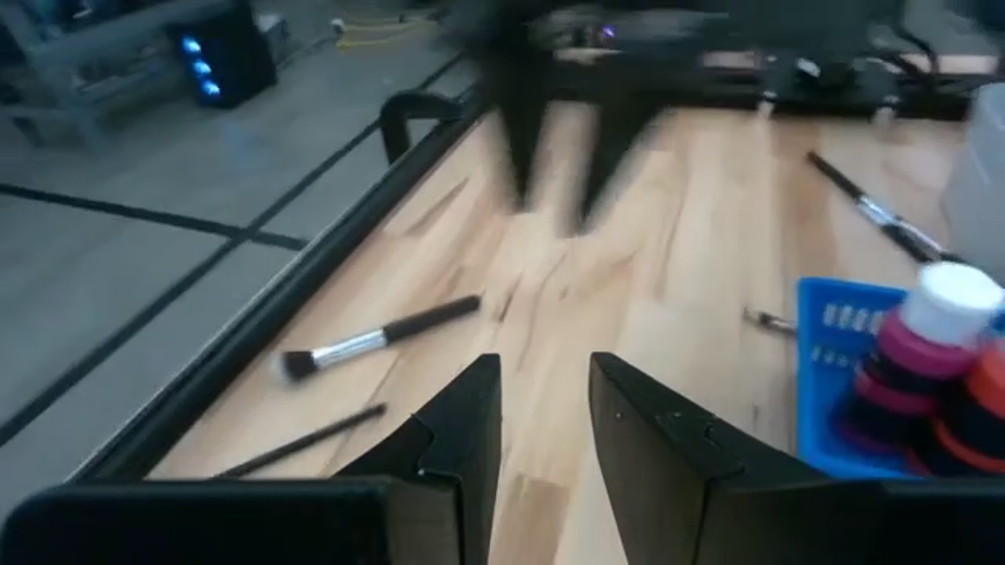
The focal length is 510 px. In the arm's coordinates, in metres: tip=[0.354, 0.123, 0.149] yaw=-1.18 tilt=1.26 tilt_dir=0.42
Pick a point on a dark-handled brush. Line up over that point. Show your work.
Dark-handled brush: at (302, 363)
Where the gripper would land: below the image
Offset right in the image ≈ -0.155 m
Offset up in the image ≈ 0.148 m
Image right, in the arm's axes = (cos(yaw), sin(yaw)) = (cos(-1.18), sin(-1.18)) = (0.381, -0.925)
Image up, in the arm's axes = (-sin(yaw), cos(yaw)) = (0.925, 0.381)
Move = offset right × image right + offset up × image up = -0.155 × (0.381, -0.925) + 0.148 × (0.925, 0.381) = (0.078, 0.200) m
Goal = tip + move = (0.354, 0.123) + (0.078, 0.200) = (0.432, 0.323) m
Distance to move = √(0.078² + 0.200²) = 0.215 m
Lined up already (within 0.02 m)? 0.215 ≥ 0.02, so no
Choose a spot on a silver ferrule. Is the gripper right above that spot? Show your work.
Silver ferrule: at (371, 339)
Where the gripper would land: below the image
Offset right in the image ≈ -0.117 m
Offset up in the image ≈ 0.171 m
Image right, in the arm's axes = (cos(yaw), sin(yaw)) = (cos(-1.18), sin(-1.18)) = (0.381, -0.925)
Image up, in the arm's axes = (-sin(yaw), cos(yaw)) = (0.925, 0.381)
Move = offset right × image right + offset up × image up = -0.117 × (0.381, -0.925) + 0.171 × (0.925, 0.381) = (0.114, 0.173) m
Goal = tip + move = (0.354, 0.123) + (0.114, 0.173) = (0.468, 0.296) m
Distance to move = √(0.114² + 0.173²) = 0.207 m
Lined up (within 0.02 m)? 0.207 ≥ 0.02, so no
